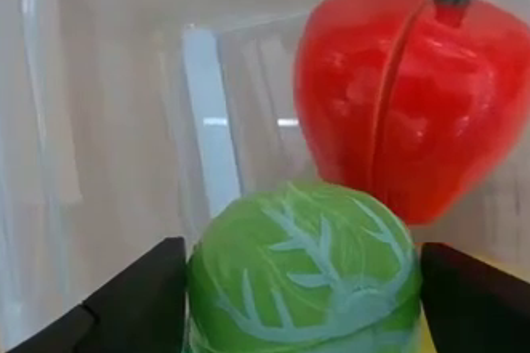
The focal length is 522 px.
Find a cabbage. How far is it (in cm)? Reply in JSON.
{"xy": [301, 273], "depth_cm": 8.9}
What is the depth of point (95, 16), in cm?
18.5
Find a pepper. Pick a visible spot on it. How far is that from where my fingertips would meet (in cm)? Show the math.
Where the fingertips would meet: at (303, 266), depth: about 10.9 cm
Pepper: at (418, 95), depth: about 10.7 cm
Forward = object depth - fingertip depth = 10.7 - 10.9 = -0.2 cm
Right of the fingertips: about 2.4 cm
Down from the fingertips: about -3.5 cm
Distance = sqrt(forward^2 + right^2 + down^2) = sqrt((-0.2)^2 + 2.4^2 + (-3.5)^2) = 4.2 cm
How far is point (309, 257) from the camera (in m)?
0.090
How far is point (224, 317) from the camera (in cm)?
9.1
